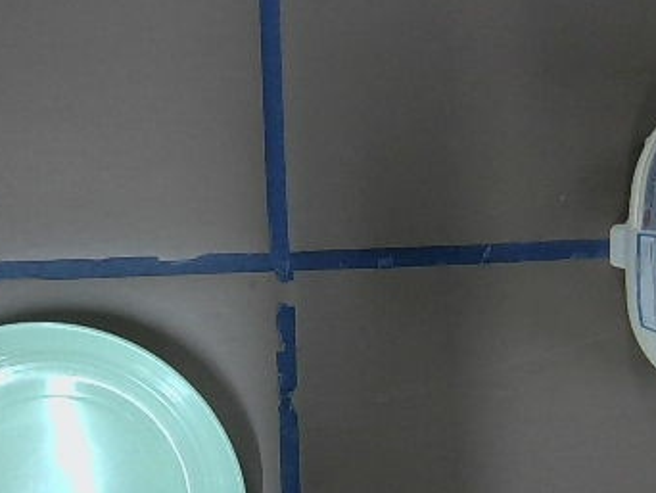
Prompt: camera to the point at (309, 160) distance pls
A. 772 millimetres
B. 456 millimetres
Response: B

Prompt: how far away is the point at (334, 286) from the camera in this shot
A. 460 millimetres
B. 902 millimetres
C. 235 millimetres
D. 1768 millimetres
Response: A

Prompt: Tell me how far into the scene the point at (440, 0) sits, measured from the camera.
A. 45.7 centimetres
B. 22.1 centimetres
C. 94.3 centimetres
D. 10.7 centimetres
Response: A

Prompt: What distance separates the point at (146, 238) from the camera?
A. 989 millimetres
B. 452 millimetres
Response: B

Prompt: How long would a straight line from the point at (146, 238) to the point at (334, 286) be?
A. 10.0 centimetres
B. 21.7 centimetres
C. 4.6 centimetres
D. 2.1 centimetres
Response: A

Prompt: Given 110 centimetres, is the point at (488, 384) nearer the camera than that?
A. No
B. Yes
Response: B

